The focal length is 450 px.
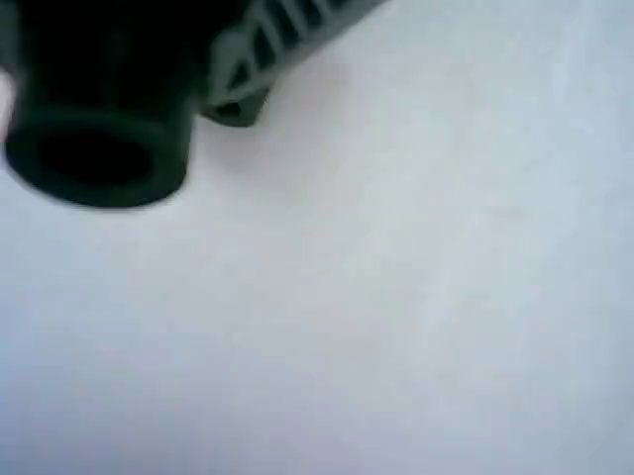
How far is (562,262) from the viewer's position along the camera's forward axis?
0.717 feet

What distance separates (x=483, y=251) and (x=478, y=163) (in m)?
0.043

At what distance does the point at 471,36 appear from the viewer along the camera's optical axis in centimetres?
19.8

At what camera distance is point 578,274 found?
220mm

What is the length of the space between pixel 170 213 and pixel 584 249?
201mm

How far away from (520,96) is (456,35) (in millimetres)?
40

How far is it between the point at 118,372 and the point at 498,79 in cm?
23.6

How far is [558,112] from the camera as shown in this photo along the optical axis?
204mm

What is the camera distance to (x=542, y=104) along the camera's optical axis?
0.204 m

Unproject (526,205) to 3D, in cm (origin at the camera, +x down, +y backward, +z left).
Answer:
(-1.5, -21.3, -9.4)

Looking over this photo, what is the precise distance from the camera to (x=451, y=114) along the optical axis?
204mm

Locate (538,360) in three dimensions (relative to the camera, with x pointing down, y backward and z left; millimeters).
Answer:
(63, -229, -107)

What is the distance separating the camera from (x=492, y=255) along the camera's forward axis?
0.714 ft

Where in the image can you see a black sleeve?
(94,148)

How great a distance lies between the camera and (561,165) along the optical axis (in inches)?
8.23
